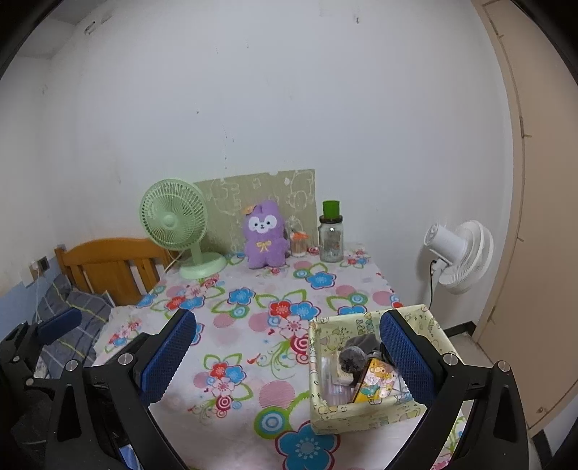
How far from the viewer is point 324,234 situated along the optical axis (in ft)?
2.21

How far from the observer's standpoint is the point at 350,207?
773mm

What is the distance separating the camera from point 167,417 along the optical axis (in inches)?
9.52

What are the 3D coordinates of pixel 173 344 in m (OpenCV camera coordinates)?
(-0.051, 0.043, 0.084)

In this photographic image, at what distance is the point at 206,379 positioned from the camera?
325mm

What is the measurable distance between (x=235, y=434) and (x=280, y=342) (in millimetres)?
206

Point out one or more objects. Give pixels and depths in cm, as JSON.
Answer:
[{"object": "green lid", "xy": [331, 209], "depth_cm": 64.2}, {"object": "flowered table", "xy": [231, 325], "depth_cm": 46.1}, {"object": "yellow patterned fabric box", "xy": [376, 409], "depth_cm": 17.3}, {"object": "purple plush toy", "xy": [263, 236], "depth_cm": 69.0}, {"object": "white floor fan", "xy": [459, 253], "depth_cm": 61.9}, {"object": "green desk fan", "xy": [177, 221], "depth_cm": 55.6}]

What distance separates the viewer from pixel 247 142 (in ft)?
2.26

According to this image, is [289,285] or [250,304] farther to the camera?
[289,285]

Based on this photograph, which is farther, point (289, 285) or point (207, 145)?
point (207, 145)

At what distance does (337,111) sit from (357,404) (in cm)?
78.3

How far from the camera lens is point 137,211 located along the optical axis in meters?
0.77

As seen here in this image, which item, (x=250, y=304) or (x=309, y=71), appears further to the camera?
(x=309, y=71)

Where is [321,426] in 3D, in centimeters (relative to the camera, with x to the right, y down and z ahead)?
(3.9, 20.3, 19.0)

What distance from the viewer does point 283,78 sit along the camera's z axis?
59.7cm

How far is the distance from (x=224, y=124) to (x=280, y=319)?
64.2 cm

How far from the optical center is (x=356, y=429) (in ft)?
0.66

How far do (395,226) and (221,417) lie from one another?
0.82 m
